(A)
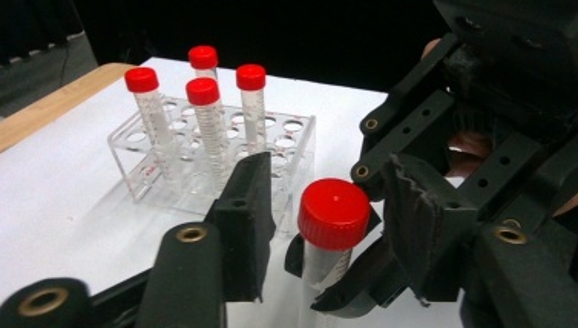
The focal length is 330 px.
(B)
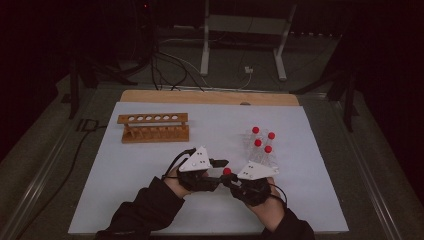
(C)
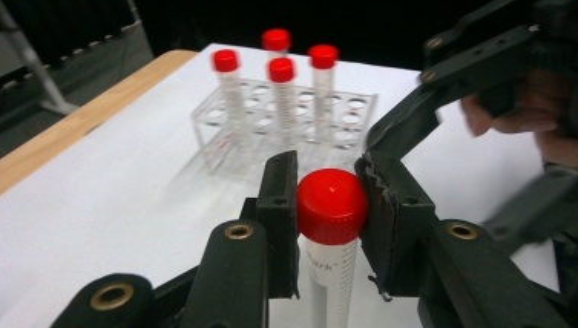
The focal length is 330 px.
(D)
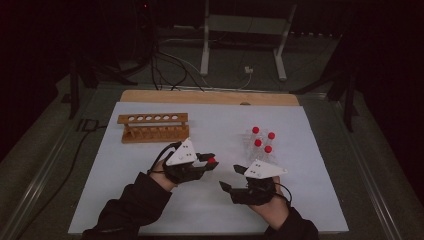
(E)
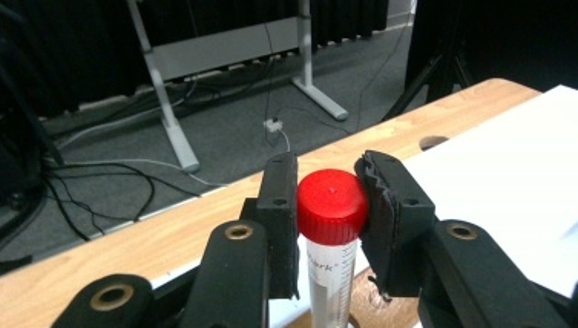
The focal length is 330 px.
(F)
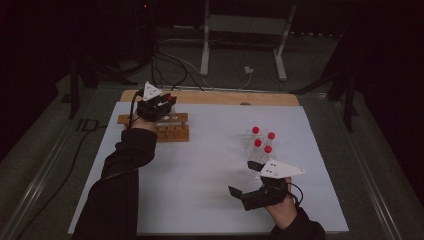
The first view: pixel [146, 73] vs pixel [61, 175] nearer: pixel [146, 73]
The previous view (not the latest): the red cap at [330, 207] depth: 86 millimetres
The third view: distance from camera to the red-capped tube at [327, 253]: 93 millimetres
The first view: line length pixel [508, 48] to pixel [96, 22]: 1490 millimetres
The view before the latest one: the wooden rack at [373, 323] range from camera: 154 millimetres
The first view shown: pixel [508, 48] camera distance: 98 millimetres
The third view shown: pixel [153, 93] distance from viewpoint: 483 millimetres
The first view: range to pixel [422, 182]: 76 millimetres
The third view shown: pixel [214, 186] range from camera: 337 millimetres
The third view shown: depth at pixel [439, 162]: 338 millimetres
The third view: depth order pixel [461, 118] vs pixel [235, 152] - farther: pixel [461, 118]
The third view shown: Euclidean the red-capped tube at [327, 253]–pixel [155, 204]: 270 millimetres
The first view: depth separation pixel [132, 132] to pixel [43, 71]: 1606 millimetres
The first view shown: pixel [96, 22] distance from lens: 1266 millimetres
